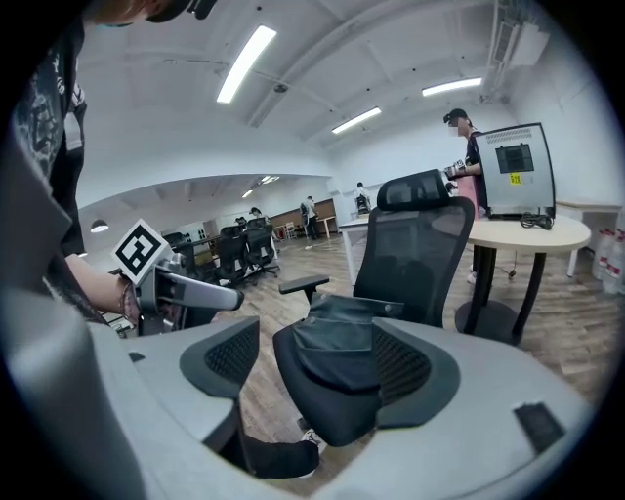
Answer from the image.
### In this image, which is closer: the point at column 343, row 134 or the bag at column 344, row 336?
the bag at column 344, row 336

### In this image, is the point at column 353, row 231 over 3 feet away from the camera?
yes

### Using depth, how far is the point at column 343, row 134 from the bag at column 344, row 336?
16.7 feet

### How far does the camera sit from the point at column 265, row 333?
4.0 feet

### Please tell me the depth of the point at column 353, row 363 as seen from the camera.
1.0 feet

